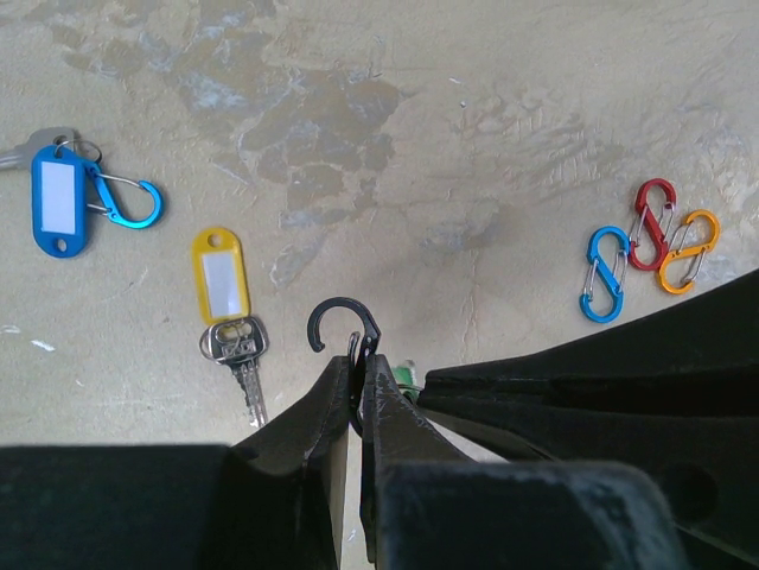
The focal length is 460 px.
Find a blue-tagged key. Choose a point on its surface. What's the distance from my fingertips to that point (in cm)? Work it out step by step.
Where the fingertips would meet: pixel (359, 366), depth: about 14.8 cm
Blue-tagged key: pixel (59, 201), depth: about 19.9 cm
Forward = object depth - fingertip depth = 19.9 - 14.8 = 5.1 cm
Right of the fingertips: about -13.4 cm
Down from the fingertips: about -6.3 cm
Total distance = sqrt(forward^2 + right^2 + down^2) = sqrt(5.1^2 + (-13.4)^2 + (-6.3)^2) = 15.7 cm
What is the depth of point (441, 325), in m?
0.234
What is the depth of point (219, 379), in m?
0.216
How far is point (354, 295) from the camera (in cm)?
22.7
